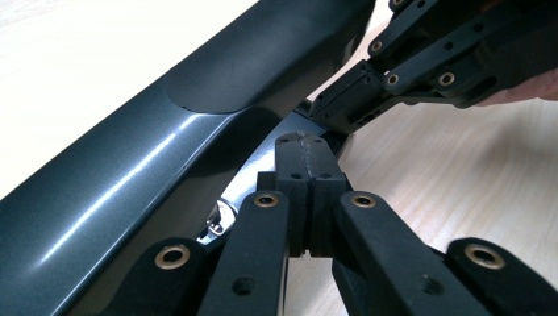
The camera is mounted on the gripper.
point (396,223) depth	64 mm
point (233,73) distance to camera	79 mm
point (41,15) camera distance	256 mm
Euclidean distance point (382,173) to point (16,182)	210 mm
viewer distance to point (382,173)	172 mm
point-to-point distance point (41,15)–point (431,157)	344 mm
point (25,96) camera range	197 mm
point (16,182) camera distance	159 mm
